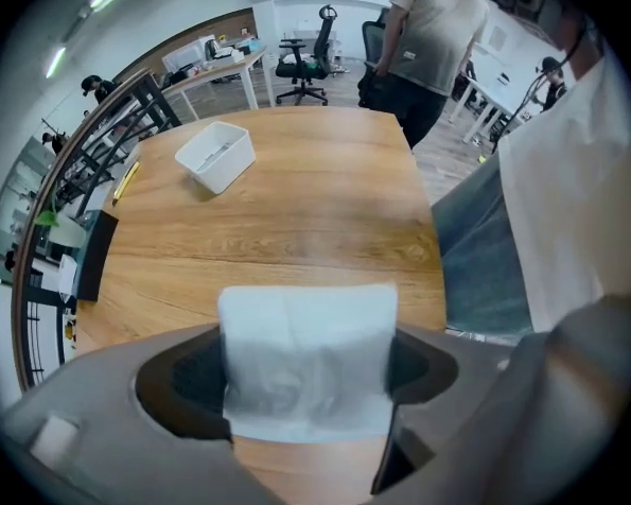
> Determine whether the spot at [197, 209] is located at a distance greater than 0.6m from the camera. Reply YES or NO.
NO
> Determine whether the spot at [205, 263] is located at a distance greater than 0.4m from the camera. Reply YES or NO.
NO
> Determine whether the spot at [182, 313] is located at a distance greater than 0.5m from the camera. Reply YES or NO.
NO
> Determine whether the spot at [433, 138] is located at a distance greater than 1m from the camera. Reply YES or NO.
YES
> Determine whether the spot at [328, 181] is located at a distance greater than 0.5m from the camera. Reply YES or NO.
NO
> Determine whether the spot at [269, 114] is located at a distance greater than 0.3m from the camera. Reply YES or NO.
YES
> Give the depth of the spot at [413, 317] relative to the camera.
0.232m
